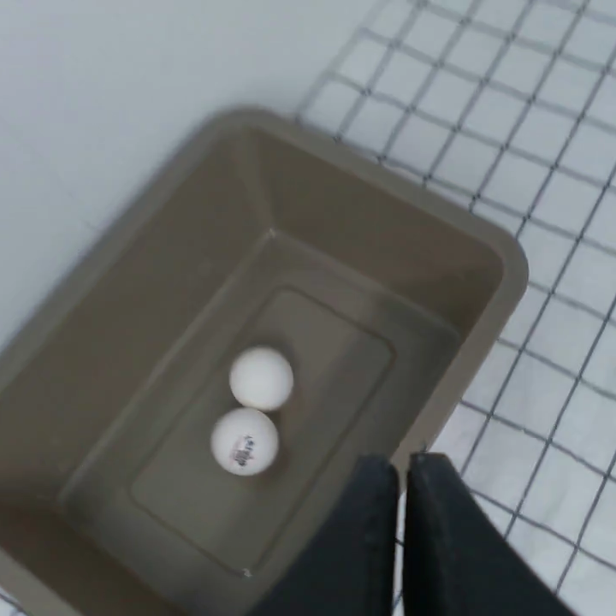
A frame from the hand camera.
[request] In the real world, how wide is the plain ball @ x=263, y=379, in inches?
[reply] I'd put it at 1.5 inches.
